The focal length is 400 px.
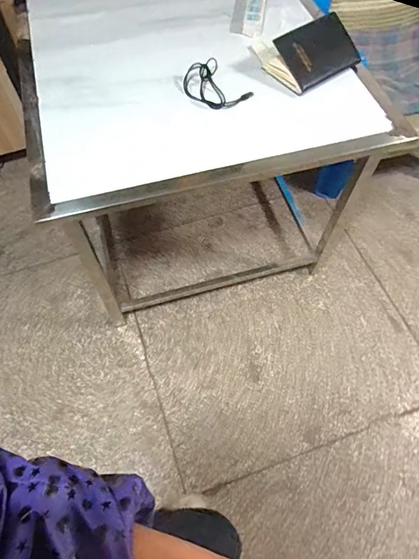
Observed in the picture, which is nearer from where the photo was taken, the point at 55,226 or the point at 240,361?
the point at 240,361

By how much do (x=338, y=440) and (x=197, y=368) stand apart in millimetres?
485

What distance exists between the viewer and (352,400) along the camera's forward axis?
128.9cm

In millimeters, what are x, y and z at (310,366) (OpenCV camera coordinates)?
(338, 289, 1340)

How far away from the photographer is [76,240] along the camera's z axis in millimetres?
1528

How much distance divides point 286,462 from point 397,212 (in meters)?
1.116

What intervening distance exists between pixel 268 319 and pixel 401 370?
1.518ft

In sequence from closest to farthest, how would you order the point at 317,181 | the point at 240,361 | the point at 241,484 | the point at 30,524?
the point at 30,524
the point at 241,484
the point at 240,361
the point at 317,181

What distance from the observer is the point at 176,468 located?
3.906ft

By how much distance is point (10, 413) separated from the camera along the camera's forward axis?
1.249 m

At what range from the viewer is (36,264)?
151.6cm

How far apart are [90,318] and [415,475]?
1134 mm

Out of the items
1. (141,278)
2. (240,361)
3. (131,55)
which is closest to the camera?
(131,55)

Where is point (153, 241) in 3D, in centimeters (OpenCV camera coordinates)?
(-22.5, -15.1, 157.3)

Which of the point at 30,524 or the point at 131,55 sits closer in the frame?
the point at 30,524

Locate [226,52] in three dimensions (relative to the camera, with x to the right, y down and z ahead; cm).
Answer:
(4.7, -62.2, 106.7)

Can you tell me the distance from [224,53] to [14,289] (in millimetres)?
1082

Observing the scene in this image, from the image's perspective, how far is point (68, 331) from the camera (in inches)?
54.54

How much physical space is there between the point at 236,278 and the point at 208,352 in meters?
0.291

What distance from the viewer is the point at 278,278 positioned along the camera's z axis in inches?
58.76

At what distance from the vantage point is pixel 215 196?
164.9 centimetres

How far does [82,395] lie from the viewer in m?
1.283

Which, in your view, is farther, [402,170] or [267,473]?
[402,170]
